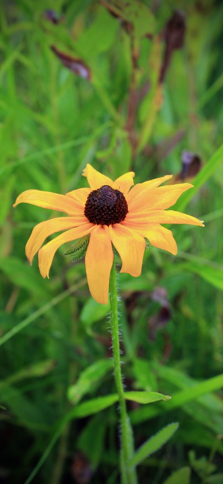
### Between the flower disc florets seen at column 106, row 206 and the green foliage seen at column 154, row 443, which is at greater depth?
The green foliage, it's more distant.

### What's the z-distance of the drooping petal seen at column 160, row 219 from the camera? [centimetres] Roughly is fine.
It's about 23 centimetres away.

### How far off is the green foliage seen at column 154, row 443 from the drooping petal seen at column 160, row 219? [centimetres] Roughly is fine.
Estimated: 11 centimetres.

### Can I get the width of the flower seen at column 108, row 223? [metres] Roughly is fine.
My estimate is 0.06 metres.

